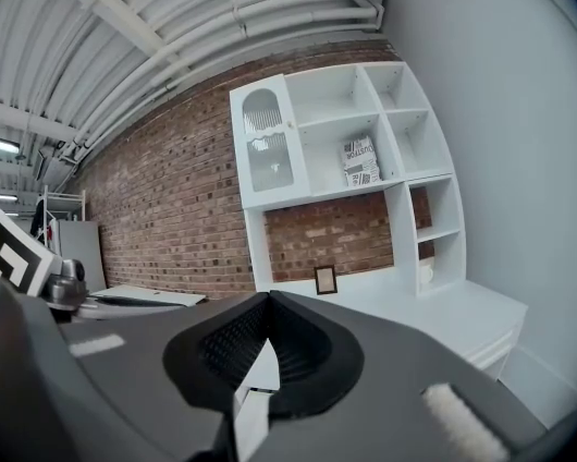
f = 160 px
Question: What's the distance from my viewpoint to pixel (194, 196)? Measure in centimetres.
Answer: Approx. 105.3 cm.

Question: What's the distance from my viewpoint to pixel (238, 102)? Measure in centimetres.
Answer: Approx. 64.2 cm.

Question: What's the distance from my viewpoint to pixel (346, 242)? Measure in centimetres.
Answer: Approx. 94.4 cm.

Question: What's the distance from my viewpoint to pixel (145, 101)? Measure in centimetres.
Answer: Approx. 89.7 cm.

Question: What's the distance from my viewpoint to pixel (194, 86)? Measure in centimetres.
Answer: Approx. 99.8 cm.

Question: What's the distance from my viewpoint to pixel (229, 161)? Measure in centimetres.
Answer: Approx. 100.0 cm.

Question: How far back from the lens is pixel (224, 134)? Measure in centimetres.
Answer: Approx. 98.9 cm.

